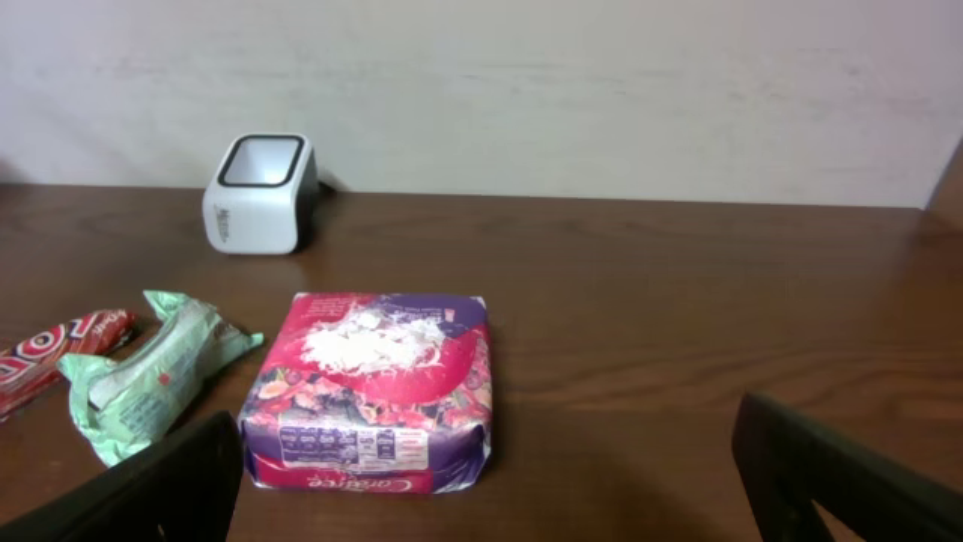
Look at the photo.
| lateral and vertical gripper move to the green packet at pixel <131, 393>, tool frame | left: 19.4 cm / down: 10.4 cm |
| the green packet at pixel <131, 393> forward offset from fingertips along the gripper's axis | 14.4 cm |
